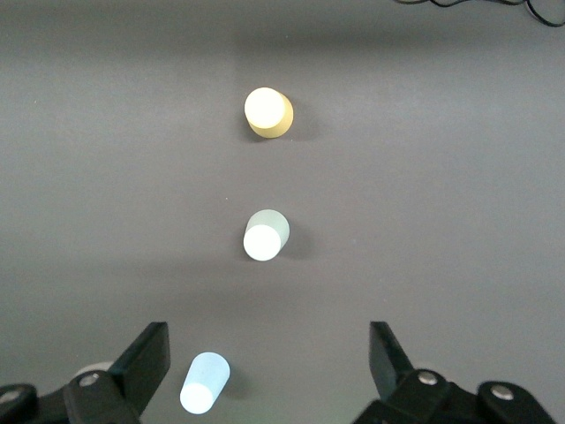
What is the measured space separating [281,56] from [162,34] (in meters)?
0.198

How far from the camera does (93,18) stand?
0.558m

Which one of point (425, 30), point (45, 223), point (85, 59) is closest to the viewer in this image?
point (425, 30)

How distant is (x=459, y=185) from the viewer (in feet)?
1.858

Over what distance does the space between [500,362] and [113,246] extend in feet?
2.415

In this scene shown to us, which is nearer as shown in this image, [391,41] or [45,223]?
[391,41]

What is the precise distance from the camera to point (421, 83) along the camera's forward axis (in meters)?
0.544

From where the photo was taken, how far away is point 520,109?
21.32 inches

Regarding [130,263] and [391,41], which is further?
[130,263]

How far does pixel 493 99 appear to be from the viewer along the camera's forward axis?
1.776 ft

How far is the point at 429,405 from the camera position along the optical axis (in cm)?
9.3

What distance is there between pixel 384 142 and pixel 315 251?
21.7 centimetres

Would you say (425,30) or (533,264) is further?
(533,264)

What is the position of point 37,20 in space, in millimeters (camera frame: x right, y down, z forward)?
(-411, -320, 563)

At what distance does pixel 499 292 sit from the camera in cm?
59.3

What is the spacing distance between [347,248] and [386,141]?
0.629 feet

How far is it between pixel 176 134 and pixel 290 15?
10.59 inches

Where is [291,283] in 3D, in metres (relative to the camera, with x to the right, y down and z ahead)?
(0.012, 0.126, 0.612)

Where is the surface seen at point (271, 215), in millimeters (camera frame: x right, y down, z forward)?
(-22, 3, 572)

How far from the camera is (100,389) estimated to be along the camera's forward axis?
0.328 feet

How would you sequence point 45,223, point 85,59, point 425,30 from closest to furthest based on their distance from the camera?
1. point 425,30
2. point 85,59
3. point 45,223

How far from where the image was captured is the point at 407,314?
1.998 feet

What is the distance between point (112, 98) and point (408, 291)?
0.611 m
